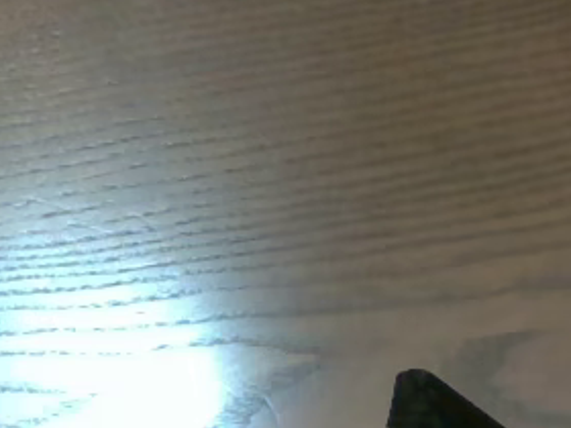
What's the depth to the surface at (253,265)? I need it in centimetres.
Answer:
23.9 centimetres
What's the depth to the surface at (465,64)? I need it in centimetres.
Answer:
22.9 centimetres
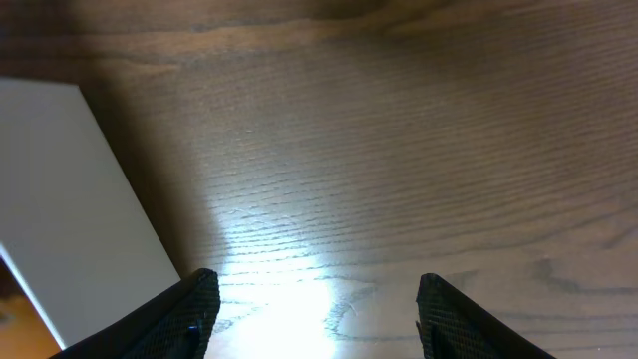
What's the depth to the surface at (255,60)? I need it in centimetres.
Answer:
21.4 centimetres
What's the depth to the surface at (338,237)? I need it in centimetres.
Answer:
24.0 centimetres
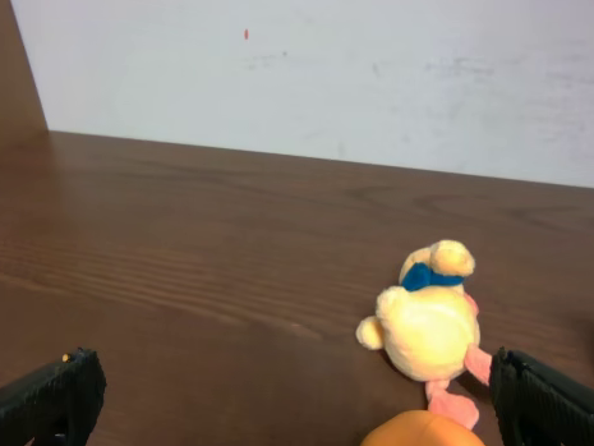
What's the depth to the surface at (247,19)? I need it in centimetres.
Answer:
54.0 centimetres
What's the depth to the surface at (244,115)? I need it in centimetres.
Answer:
60.8 centimetres
